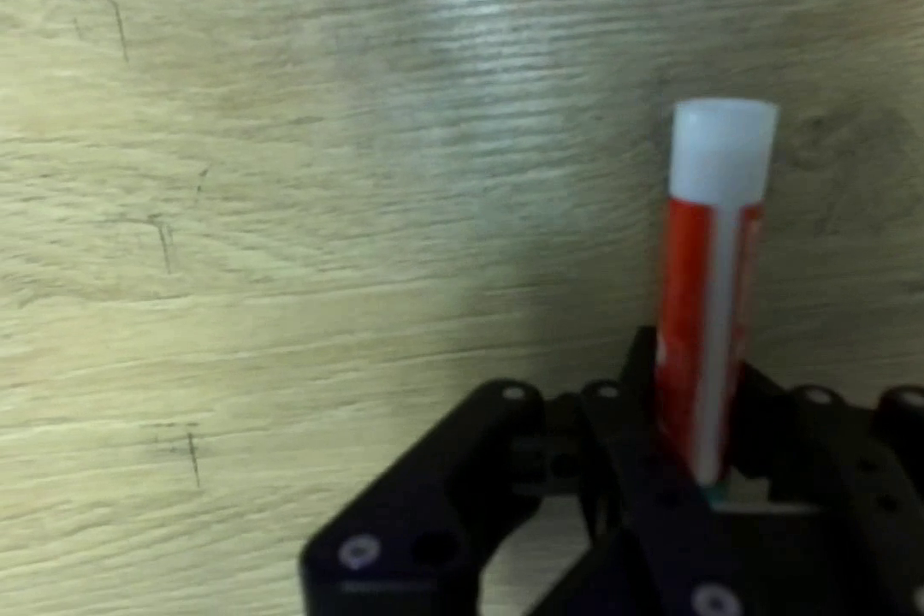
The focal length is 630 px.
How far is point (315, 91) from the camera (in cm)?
16.4
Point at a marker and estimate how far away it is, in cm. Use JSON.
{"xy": [724, 127], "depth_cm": 13.4}
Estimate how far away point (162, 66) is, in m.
0.165
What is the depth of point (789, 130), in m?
0.159
